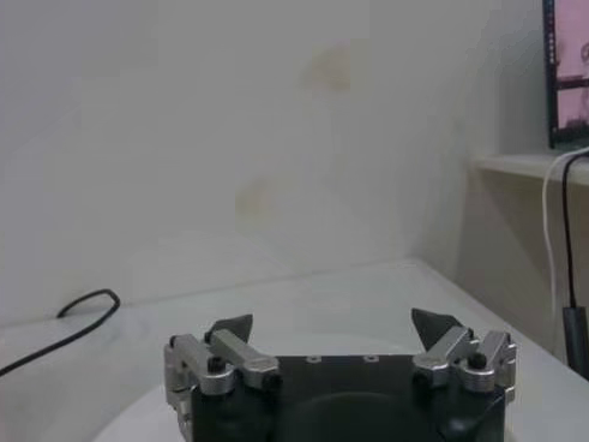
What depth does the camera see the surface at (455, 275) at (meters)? I'd estimate 0.706 m.
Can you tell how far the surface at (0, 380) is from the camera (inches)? It's about 18.9 in away.
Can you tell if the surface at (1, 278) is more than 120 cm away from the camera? no
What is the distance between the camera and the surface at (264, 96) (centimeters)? Depth: 60.4 cm.
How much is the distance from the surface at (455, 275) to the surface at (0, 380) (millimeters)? Approximately 687 mm.
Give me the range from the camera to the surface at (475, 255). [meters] I'd estimate 0.704 m.
